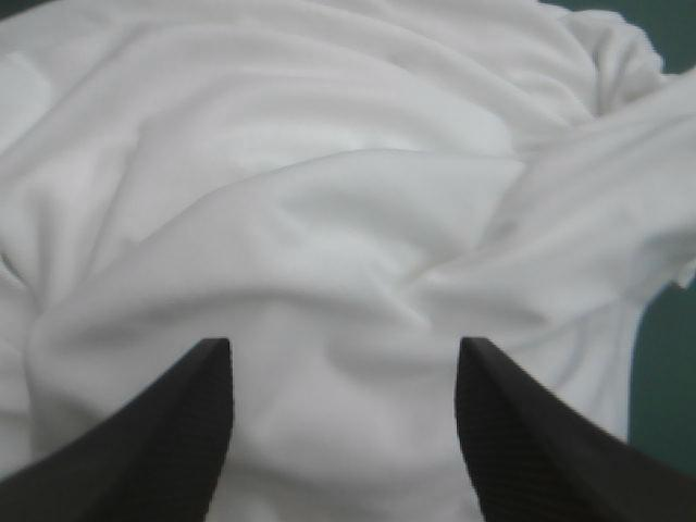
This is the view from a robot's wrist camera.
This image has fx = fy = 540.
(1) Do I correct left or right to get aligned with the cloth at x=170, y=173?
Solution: In the photo, the cloth at x=170, y=173 is found to the left of the gripper.
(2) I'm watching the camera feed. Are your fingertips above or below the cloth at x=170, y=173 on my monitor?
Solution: In the picture, the fingertips are below the cloth at x=170, y=173.
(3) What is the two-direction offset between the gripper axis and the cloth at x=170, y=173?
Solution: Aligning the claw with the cloth at x=170, y=173 in the gripper frame takes 2.6 in left and 0.9 in up.
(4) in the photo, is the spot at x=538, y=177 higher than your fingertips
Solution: Yes.
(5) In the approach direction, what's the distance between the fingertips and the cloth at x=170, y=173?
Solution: Along the tool axis, the cloth at x=170, y=173 sits beyond the tool tip by 3.7 in.
